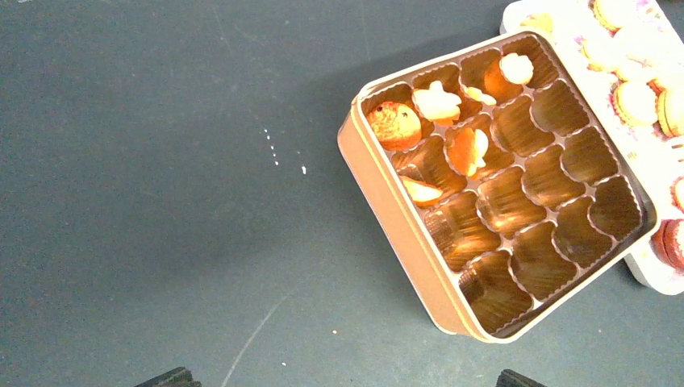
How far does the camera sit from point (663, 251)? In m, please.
About 0.305 meters.
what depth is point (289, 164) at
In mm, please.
About 260 millimeters.
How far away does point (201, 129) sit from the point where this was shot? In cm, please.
About 25.2 centimeters.
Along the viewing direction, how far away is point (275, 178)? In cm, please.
About 25.5 centimeters.
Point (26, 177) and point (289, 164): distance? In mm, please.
About 166 millimeters.
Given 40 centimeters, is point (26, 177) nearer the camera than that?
Yes.
